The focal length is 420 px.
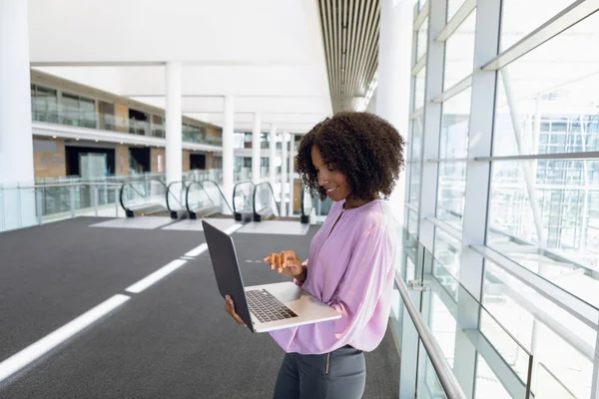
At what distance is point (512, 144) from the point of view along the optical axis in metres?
11.9

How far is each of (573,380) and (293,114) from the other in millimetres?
24025

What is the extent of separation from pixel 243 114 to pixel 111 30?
660 inches

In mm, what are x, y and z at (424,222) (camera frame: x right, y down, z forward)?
(2105, 394, 7020)

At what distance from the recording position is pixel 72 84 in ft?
62.3

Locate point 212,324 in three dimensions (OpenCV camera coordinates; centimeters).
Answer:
(-82, 117, 391)

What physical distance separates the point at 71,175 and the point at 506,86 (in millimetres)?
20744

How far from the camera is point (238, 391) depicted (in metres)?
2.79

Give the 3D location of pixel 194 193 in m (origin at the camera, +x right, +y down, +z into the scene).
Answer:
(-3.22, -0.20, 12.79)

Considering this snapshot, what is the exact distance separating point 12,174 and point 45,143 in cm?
1127

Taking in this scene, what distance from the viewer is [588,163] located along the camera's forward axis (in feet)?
26.5

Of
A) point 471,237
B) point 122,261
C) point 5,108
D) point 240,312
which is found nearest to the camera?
point 240,312

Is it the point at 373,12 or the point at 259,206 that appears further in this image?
the point at 259,206

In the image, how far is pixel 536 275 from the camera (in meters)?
3.79

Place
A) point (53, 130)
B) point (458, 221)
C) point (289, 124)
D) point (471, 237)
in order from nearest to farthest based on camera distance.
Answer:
point (471, 237) → point (458, 221) → point (53, 130) → point (289, 124)

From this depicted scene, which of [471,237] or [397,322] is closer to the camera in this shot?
[397,322]

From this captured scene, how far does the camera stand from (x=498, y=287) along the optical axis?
7.08 metres

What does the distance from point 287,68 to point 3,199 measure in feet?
38.1

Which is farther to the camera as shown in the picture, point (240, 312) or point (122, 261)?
point (122, 261)

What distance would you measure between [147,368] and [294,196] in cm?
4298

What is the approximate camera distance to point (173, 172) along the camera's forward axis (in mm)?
14188

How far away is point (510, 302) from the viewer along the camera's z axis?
28.1ft

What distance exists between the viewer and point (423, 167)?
22.8 ft
